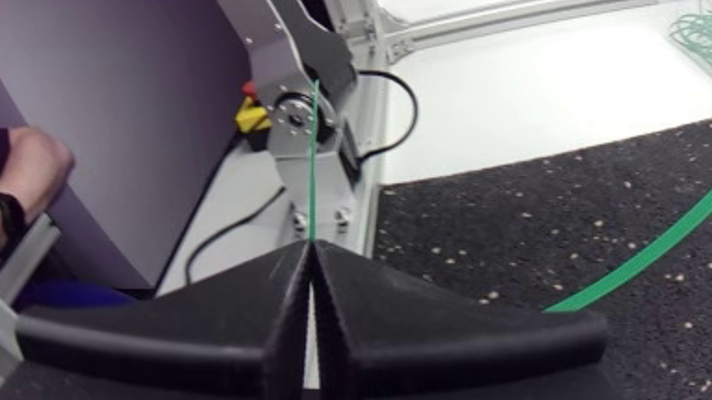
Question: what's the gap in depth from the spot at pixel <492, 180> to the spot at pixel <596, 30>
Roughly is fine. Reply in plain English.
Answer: The gap is 165 mm.

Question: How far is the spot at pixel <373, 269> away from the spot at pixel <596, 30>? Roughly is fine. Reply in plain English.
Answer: About 652 mm, straight-line.

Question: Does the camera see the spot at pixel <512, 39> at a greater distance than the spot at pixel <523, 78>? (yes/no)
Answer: yes

